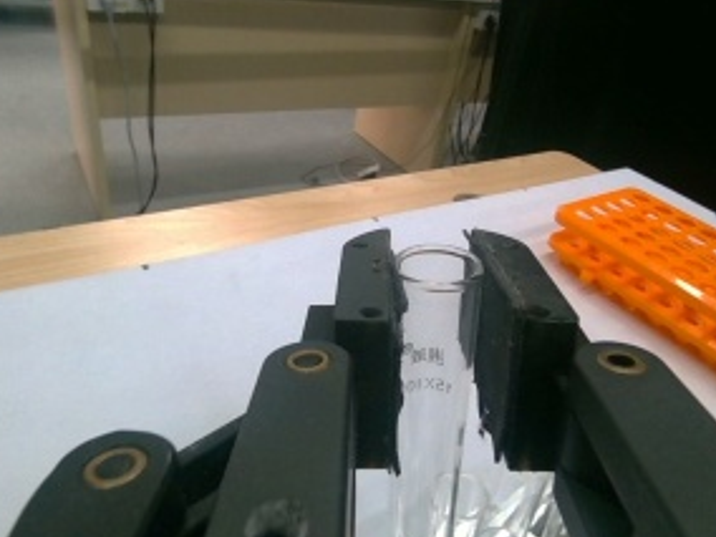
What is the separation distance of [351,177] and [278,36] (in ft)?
2.164

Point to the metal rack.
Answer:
[518,523]

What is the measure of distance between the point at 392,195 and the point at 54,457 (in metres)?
0.404

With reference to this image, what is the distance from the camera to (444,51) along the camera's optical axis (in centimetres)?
183.1

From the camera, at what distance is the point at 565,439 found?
8.0cm

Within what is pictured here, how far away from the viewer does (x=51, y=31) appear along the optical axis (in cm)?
320.5

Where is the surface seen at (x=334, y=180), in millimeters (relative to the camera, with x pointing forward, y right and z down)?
(2043, -87, -327)

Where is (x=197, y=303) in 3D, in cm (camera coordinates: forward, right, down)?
(36.8, -10.6, 2.4)

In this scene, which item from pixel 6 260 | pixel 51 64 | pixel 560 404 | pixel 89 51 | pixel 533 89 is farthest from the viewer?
pixel 51 64

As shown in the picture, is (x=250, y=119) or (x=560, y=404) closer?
(x=560, y=404)

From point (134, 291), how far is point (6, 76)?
2.739 meters

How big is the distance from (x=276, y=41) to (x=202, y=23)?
20.9cm

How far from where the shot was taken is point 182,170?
6.436ft

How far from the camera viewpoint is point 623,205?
479 mm

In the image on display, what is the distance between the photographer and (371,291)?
9.0 centimetres

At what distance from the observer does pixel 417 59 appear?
1.798m

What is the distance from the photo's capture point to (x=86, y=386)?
0.978 ft

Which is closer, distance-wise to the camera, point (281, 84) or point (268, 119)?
point (281, 84)

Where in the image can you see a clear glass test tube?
(429, 356)
